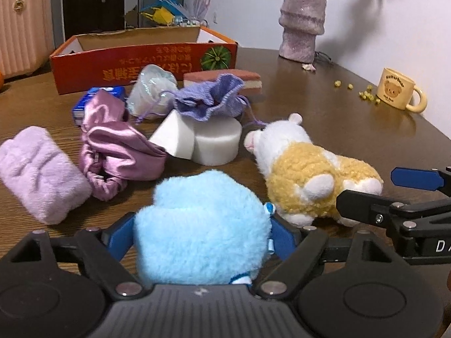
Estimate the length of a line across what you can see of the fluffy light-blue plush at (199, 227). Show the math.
Physical size ≈ 6.9 cm
Endpoints: (134, 230), (271, 224)
Size in pixels = sqrt((271 - 134)^2 + (230 - 224)^2) = 137 px
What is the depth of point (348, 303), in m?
0.046
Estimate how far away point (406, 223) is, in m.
0.082
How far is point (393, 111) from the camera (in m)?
0.426
